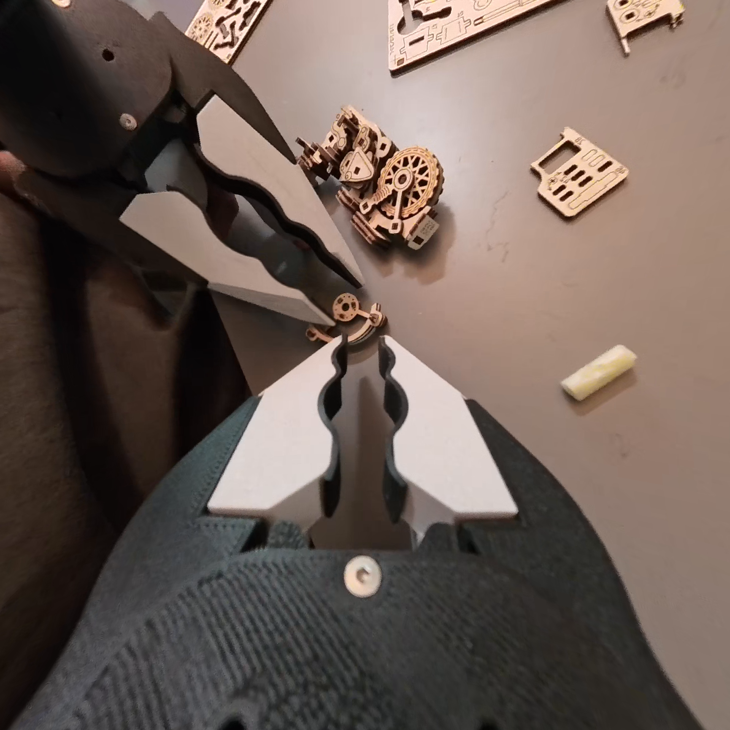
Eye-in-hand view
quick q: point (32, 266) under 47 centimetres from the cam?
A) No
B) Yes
B
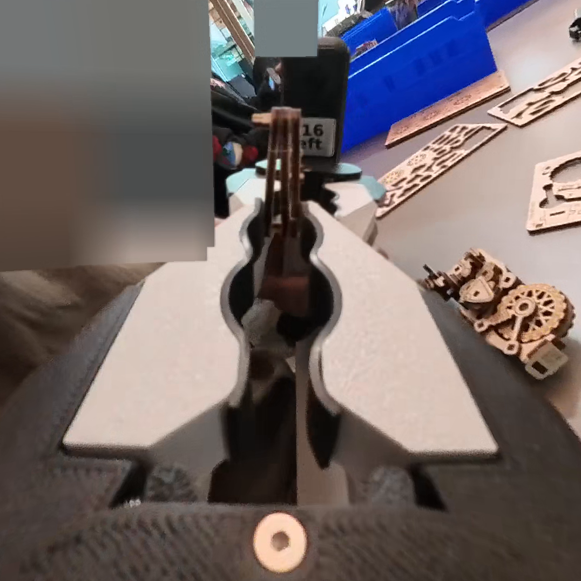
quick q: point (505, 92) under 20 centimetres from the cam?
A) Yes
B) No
B
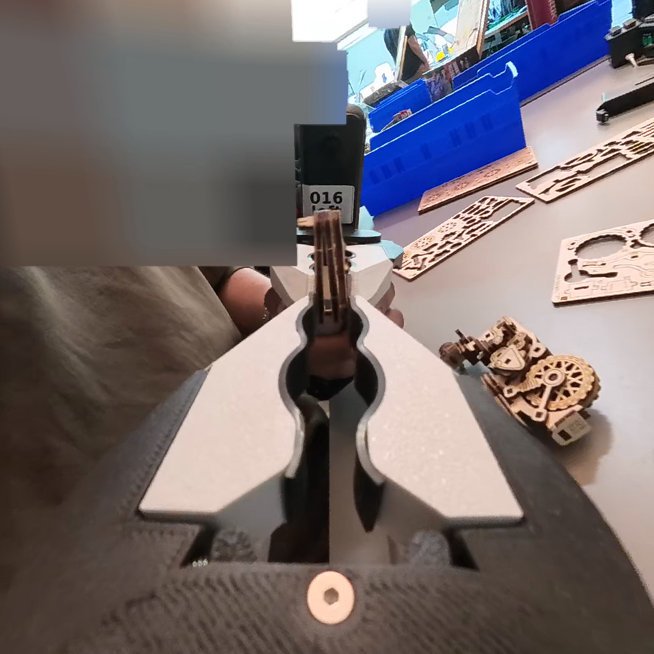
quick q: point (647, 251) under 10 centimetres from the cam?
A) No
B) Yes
A
